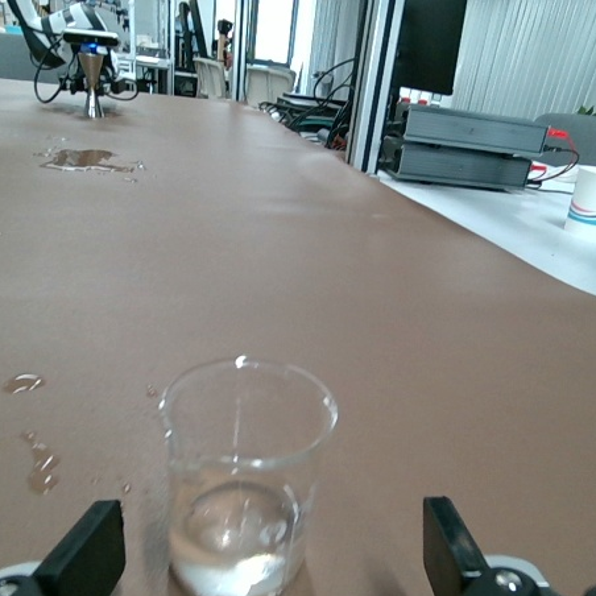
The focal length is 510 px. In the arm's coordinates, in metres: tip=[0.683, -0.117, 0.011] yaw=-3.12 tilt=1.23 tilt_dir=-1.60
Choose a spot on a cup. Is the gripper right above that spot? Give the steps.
Cup: at (247, 481)
Where the gripper would land: (274, 508)
Offset right in the picture ≈ -0.009 m
Offset up in the picture ≈ 0.008 m
Picture right, in the arm's axes = (cos(yaw), sin(yaw)) = (cos(-3.12), sin(-3.12)) = (-1.000, -0.022)
Picture up, in the arm's axes = (-sin(yaw), cos(yaw)) = (0.022, -1.000)
Move = offset right × picture right + offset up × picture up = -0.009 × (-1.000, -0.022) + 0.008 × (0.022, -1.000) = (0.009, -0.008) m
Target = tip + move = (0.683, -0.117) + (0.009, -0.008) = (0.692, -0.125) m
Length of the move = √(0.009² + (-0.008)²) = 0.012 m
Lined up (within 0.02 m)? 0.012 < 0.02, so yes
